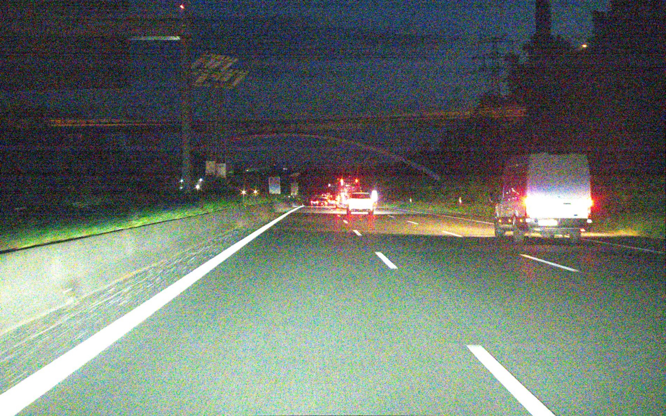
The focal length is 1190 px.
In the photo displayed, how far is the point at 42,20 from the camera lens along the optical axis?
41.8 m

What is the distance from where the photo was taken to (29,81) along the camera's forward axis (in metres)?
43.4

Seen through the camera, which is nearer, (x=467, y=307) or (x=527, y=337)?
(x=527, y=337)

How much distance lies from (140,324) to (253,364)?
3165 millimetres

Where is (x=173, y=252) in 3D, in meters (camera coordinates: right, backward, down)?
(-3.34, -25.24, 1.03)

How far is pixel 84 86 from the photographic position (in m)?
43.4

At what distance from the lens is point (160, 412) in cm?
810

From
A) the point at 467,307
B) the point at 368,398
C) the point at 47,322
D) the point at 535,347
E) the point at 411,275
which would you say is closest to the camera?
the point at 368,398

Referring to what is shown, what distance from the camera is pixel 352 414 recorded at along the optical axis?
8041 millimetres

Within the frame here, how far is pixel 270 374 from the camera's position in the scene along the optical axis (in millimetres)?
9633

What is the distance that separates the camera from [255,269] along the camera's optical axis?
22.2 m

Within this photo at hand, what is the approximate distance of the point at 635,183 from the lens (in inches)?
2416

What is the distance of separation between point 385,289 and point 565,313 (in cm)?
387

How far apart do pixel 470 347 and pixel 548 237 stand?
957 inches

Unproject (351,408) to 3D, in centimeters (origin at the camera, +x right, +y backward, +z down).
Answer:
(14, -826, 141)

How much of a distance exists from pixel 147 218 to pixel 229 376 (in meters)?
13.6

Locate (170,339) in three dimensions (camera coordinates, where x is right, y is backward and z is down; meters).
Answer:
(-1.59, -11.82, 1.34)

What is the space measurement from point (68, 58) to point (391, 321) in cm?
3211

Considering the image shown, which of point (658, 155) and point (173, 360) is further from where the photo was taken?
point (658, 155)

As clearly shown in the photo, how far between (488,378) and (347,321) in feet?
13.6

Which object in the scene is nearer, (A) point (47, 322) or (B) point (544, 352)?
(B) point (544, 352)

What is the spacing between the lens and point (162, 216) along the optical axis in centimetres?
2549

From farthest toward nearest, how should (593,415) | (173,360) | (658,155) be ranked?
(658,155) → (173,360) → (593,415)
